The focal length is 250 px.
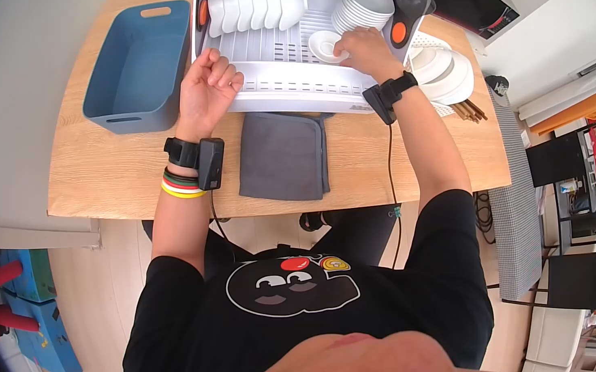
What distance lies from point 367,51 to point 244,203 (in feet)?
1.024

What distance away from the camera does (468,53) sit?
0.592 m

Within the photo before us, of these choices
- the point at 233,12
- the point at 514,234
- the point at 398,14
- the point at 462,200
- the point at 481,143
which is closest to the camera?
the point at 462,200

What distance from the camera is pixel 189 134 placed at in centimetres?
30.7

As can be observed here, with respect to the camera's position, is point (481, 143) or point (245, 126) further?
point (481, 143)

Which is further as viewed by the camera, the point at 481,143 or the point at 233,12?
the point at 481,143

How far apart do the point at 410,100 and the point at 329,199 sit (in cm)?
21.2

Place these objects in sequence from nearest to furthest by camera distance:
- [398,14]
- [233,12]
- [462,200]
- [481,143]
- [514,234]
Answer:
[462,200] → [233,12] → [398,14] → [481,143] → [514,234]

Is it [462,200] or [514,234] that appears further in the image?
[514,234]

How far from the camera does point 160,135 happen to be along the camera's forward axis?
0.390 metres

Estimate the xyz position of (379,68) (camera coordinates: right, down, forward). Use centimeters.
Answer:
(12.0, -17.8, 33.2)

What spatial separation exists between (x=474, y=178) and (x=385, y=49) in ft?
1.350

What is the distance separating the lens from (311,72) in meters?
0.423

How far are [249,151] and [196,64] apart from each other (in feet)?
0.562

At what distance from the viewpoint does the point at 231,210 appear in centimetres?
39.6

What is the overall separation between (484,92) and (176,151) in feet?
2.774

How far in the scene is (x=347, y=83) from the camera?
0.434 metres

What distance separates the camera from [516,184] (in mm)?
1070

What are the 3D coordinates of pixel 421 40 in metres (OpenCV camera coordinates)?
(0.278, -0.342, 0.455)

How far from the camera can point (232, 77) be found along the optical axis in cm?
31.2

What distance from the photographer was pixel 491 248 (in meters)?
1.557

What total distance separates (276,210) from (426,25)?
2.466ft

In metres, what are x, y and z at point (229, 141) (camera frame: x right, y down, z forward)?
(-0.117, -0.073, 0.407)
